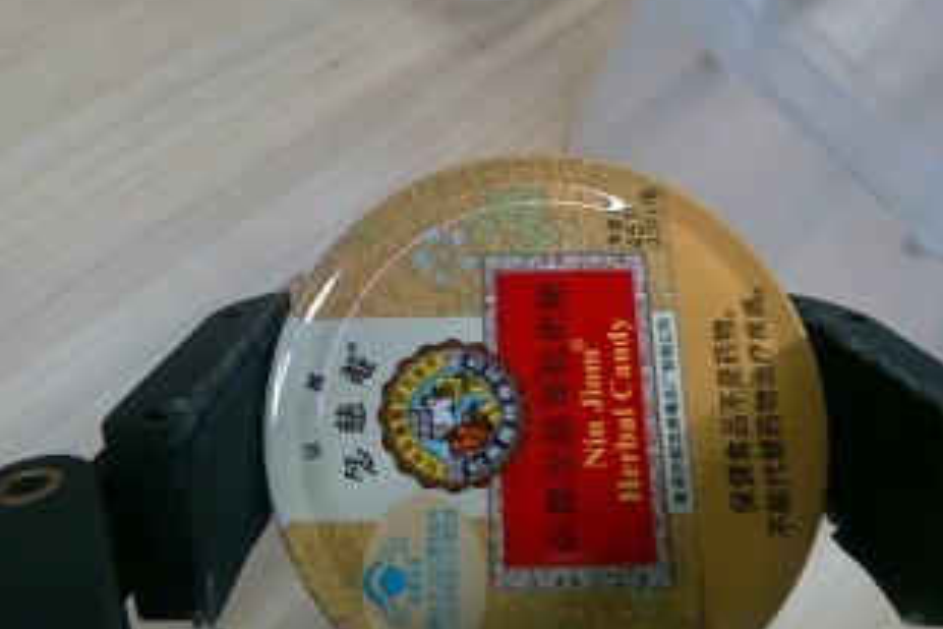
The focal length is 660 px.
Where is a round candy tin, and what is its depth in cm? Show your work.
Position in the image: (547, 429)
Endpoints: (270, 406), (822, 406)
Apparent span = 822 - 270 = 552 px
True span: about 6.7 cm
Distance from the camera = focal length * true span / apparent span = 660 * 6.7 / 552 = 8.0 cm
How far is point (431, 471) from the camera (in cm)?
7.8
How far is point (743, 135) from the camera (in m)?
0.246
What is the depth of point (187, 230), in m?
0.201
